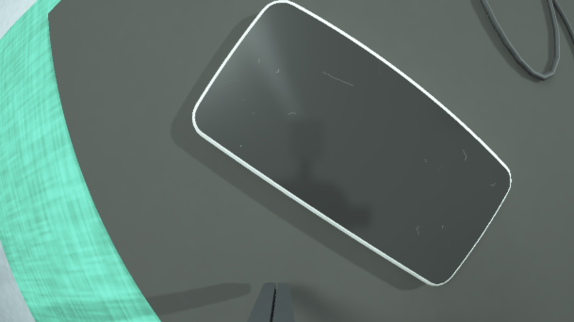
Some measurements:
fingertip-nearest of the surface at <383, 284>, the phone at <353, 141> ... surface at <383, 284>
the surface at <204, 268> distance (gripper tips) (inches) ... 1.6
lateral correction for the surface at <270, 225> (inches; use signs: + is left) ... 0.1
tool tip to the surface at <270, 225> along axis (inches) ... 0.4
